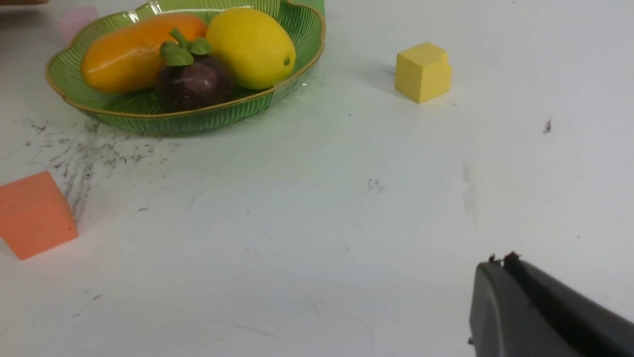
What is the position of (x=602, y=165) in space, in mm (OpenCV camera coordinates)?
(193, -15, 316)

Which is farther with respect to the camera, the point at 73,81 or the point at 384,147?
the point at 73,81

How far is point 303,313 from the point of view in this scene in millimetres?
247

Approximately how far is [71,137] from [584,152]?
0.41 metres

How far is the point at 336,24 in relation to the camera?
1.694ft

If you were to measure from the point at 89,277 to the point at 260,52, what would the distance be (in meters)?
0.21

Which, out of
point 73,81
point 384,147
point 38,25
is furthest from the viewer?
point 38,25

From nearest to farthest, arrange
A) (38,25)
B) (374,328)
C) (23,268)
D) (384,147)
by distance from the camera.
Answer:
(374,328), (23,268), (384,147), (38,25)

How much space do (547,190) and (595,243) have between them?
0.157 feet

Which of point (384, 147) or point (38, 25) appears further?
point (38, 25)

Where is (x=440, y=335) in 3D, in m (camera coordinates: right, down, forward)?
(0.059, 0.077, 0.232)

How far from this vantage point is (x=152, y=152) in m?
0.36

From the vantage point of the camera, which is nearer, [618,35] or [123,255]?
[123,255]

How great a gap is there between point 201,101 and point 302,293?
17.7 centimetres

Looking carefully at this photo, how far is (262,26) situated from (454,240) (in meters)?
0.24

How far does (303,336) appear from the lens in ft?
0.78

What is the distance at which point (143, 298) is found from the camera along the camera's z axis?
26.1 cm

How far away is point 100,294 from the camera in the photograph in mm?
265

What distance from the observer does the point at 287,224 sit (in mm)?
296

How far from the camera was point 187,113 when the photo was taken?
0.33 m

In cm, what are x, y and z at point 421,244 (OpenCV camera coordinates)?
(5.8, 3.6, 27.6)

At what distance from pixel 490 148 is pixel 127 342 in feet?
0.89

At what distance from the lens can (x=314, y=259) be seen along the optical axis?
0.897 feet
